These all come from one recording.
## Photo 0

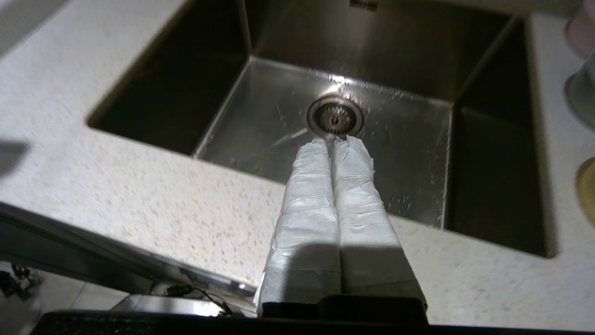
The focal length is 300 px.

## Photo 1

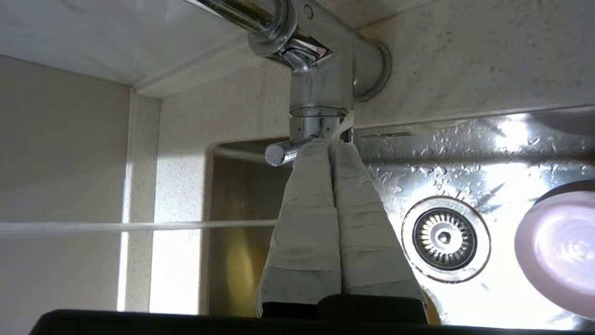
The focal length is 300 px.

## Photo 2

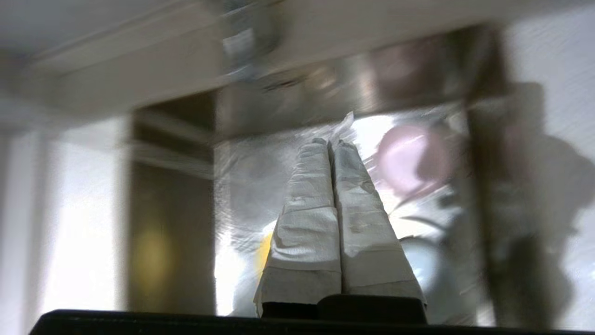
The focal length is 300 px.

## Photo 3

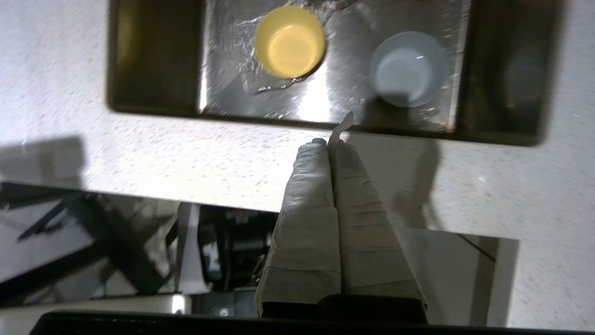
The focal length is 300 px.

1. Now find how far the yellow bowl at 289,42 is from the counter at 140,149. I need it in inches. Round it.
12 inches
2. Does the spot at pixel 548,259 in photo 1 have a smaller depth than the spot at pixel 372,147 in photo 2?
yes
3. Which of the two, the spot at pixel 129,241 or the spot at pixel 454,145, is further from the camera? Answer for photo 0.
the spot at pixel 454,145
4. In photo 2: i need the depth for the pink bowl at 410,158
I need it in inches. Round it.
18 inches
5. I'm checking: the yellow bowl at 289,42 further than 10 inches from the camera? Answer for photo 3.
yes
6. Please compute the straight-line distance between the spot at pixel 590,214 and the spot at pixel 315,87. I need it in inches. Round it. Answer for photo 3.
16 inches
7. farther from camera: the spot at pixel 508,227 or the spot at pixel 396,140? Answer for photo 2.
the spot at pixel 396,140
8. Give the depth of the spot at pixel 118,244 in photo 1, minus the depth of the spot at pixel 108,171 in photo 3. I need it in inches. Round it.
4 inches
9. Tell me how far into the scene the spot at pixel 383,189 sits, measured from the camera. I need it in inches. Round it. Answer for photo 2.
19 inches
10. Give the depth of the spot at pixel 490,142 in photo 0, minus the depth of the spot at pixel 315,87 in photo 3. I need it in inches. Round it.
-4 inches
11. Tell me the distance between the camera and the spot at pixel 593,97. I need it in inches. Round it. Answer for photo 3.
12 inches
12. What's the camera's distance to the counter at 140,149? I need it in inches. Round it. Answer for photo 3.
14 inches
